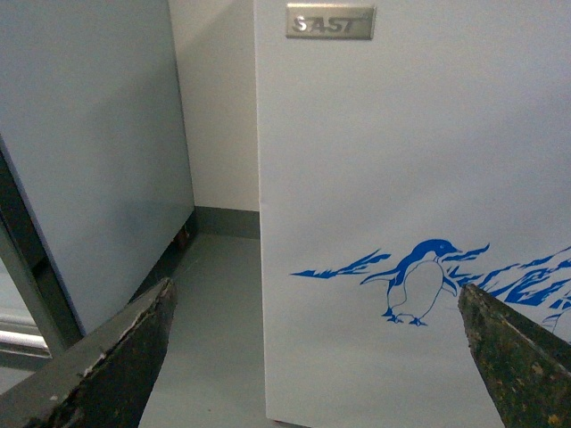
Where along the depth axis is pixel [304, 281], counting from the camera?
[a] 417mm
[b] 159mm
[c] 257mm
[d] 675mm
[a] 417mm
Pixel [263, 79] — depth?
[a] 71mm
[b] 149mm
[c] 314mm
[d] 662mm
[c] 314mm
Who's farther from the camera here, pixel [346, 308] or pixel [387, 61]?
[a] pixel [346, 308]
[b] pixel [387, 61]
[a] pixel [346, 308]
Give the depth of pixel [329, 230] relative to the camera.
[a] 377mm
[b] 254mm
[a] 377mm
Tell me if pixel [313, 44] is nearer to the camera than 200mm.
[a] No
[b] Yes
[a] No
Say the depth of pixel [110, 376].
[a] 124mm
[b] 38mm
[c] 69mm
[c] 69mm
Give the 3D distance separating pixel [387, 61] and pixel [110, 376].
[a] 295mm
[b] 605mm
[a] 295mm
